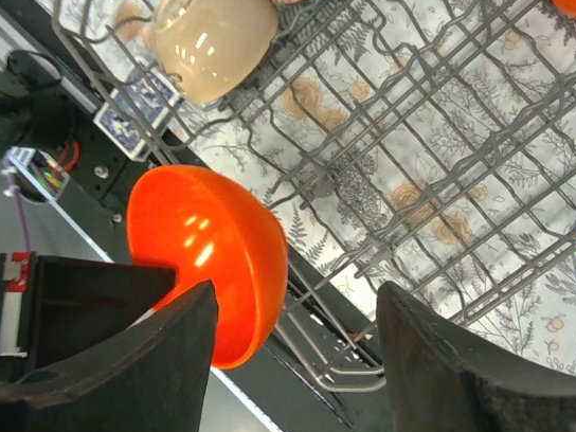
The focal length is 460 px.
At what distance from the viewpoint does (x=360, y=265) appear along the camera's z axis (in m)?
0.436

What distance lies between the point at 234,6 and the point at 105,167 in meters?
0.245

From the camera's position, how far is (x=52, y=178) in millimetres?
547

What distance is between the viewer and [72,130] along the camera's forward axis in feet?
1.701

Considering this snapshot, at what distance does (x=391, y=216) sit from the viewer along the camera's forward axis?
0.425 metres

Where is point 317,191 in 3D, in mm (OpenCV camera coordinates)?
(28, -23, 433)

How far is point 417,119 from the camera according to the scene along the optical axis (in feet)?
1.352

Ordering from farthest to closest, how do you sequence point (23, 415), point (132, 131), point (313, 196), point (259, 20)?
point (132, 131)
point (313, 196)
point (259, 20)
point (23, 415)

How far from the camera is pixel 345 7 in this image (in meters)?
0.426

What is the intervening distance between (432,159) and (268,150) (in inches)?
6.20

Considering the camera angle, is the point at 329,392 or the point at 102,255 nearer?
the point at 329,392

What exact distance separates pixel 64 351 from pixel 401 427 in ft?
0.648

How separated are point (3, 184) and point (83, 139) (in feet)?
0.457

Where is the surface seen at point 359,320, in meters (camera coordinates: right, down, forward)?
(0.070, 0.102, 0.441)

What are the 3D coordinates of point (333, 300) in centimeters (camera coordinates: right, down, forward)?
(4.5, 8.3, 44.8)

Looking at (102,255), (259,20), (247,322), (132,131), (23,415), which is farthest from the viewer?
(102,255)

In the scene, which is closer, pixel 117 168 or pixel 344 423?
pixel 344 423

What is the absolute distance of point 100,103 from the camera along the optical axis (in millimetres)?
514

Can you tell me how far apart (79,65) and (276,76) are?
240 mm

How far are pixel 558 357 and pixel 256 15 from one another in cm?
38.7

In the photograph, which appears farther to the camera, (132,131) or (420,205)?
(132,131)

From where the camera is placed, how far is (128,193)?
0.511m

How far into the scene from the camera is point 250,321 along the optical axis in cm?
25.1
